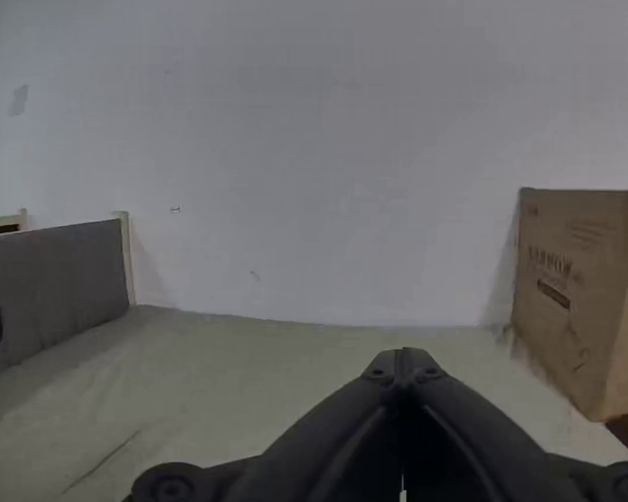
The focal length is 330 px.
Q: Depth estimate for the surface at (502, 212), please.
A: 98.3 centimetres
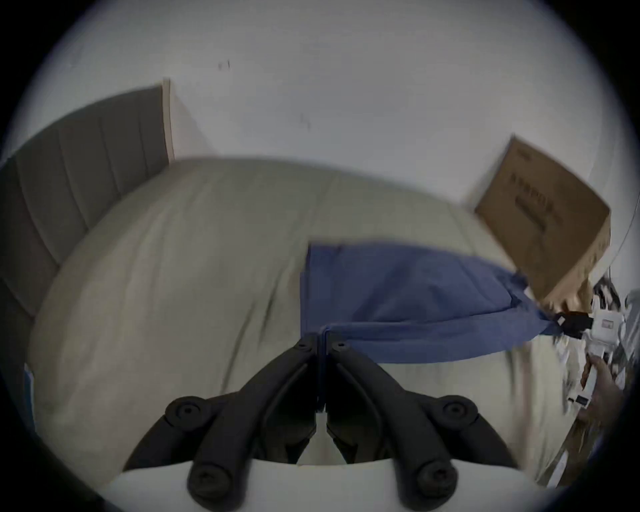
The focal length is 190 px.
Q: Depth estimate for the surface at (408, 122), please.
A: 54.1 centimetres
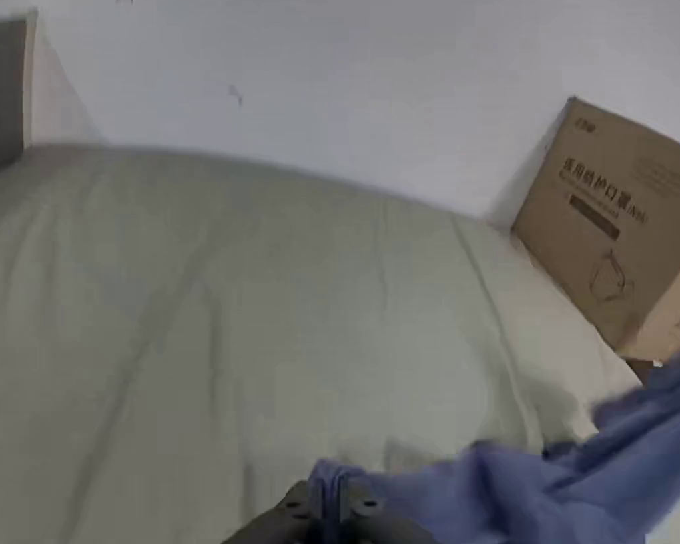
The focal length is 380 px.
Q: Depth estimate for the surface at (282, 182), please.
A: 90.1 centimetres
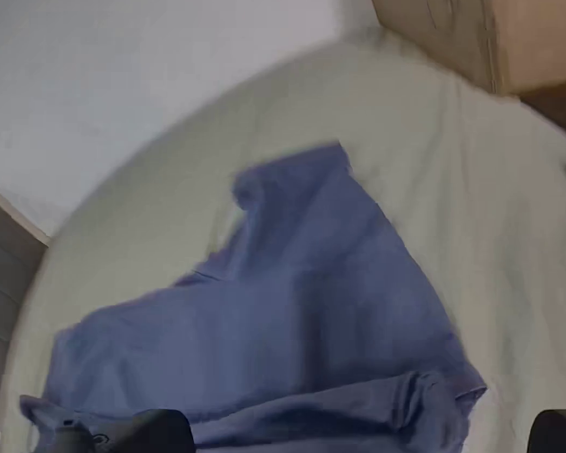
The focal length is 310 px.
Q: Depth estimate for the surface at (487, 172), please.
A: 24.5 centimetres
